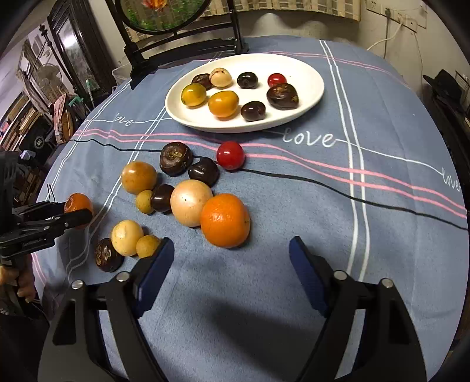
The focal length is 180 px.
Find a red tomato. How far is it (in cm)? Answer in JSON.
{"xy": [231, 155], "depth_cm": 18.4}
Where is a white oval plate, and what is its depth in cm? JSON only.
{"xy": [308, 79], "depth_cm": 23.6}
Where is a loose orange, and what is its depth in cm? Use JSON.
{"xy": [225, 220], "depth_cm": 13.3}
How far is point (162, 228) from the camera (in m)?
0.182
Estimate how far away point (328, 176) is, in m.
0.166
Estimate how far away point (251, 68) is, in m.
0.303
